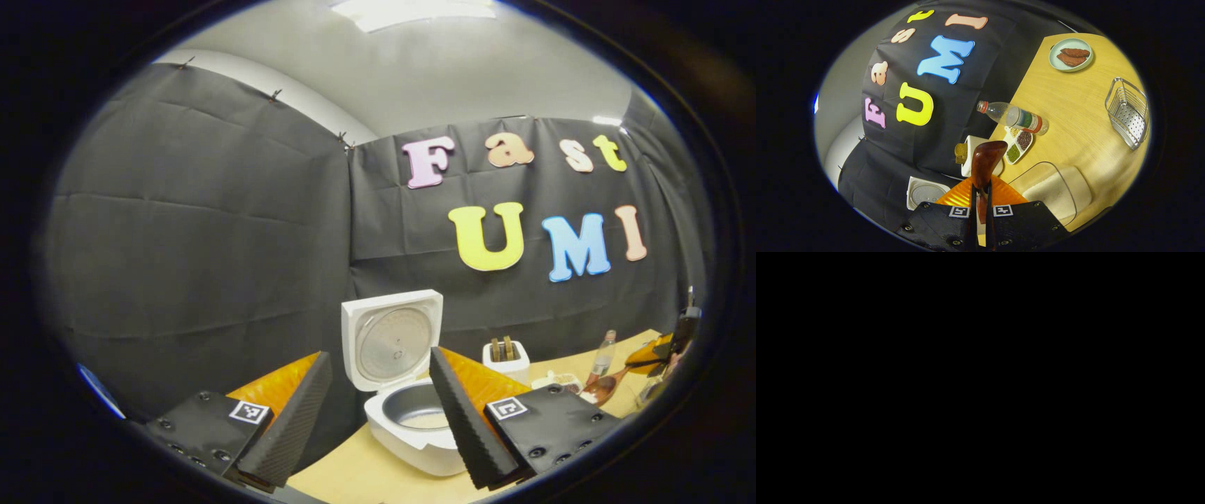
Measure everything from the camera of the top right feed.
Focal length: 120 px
Who is nearer to the camera, the wooden table @ <1071, 97> or the wooden spoon @ <985, 157>?
a: the wooden table
b: the wooden spoon
b
How far is the plastic bottle @ <1015, 117> from me, looking through this camera?
a: 992 mm
b: 524 mm
c: 277 mm
c
How far does the point at <1013, 63> lie from the point of view of this shot?
a: 1224 mm
b: 294 mm
c: 600 mm
c
Which is nearer to us in this shot, the point at <887, 154> or the point at <893, 102>?
a: the point at <893, 102>
b: the point at <887, 154>
a
400 mm — is the point at <995, 136> closer than that to the camera?
a: No
b: Yes
a
What depth does the camera see the point at <998, 66> at?
a: 433 mm
b: 619 mm
c: 884 mm
b
